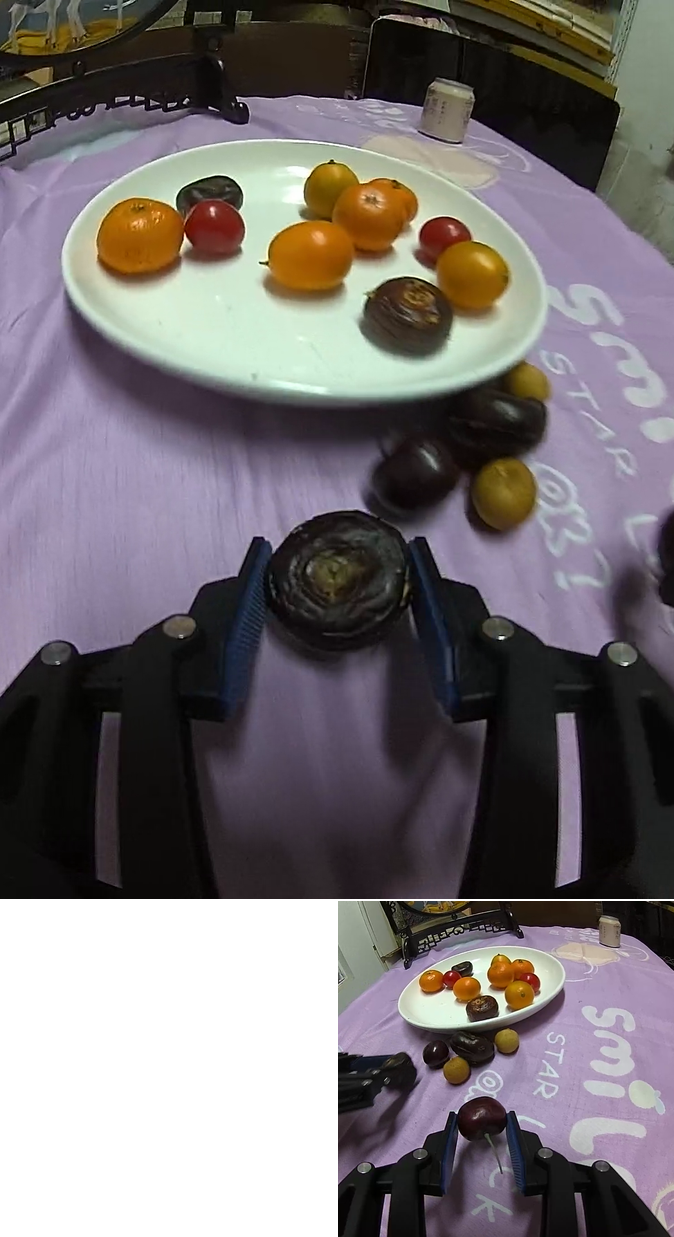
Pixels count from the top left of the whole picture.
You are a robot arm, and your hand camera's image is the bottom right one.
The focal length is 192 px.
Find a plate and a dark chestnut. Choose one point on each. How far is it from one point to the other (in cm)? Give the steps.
Plate: pixel (430, 1011), depth ≈ 26.9 cm
Dark chestnut: pixel (472, 1047), depth ≈ 17.9 cm
Offset in the image plane ≈ 9.5 cm
Depth offset = 26.9 − 17.9 = 9.0 cm
Straight-line distance = √(offset in the image plane² + depth offset²) = √(9.5² + 9.0²) = 13.1 cm
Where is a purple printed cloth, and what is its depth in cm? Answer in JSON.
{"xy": [610, 1052], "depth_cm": 16.5}
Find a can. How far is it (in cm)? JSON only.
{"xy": [609, 931], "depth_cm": 32.1}
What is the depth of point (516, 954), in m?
0.310
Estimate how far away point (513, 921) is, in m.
0.463
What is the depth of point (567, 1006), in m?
0.224
